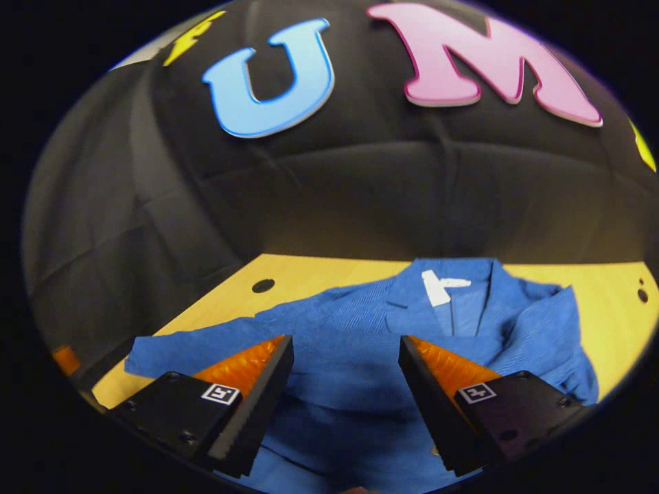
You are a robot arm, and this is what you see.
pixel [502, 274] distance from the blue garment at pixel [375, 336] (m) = 0.243
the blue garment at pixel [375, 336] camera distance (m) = 0.257
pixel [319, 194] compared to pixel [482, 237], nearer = pixel [482, 237]
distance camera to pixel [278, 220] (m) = 0.509
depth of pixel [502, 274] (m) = 0.280
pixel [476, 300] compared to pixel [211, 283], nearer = pixel [476, 300]
